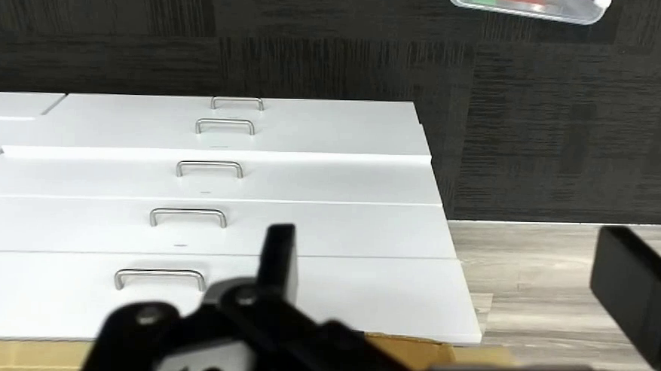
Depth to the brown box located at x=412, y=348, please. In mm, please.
495 mm
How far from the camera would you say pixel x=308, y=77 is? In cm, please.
134.6 cm
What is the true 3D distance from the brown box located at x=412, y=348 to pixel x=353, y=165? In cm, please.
52.9 cm
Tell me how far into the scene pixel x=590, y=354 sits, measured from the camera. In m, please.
1.806 m
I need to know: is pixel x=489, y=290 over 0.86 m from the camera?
yes
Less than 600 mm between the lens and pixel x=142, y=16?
no
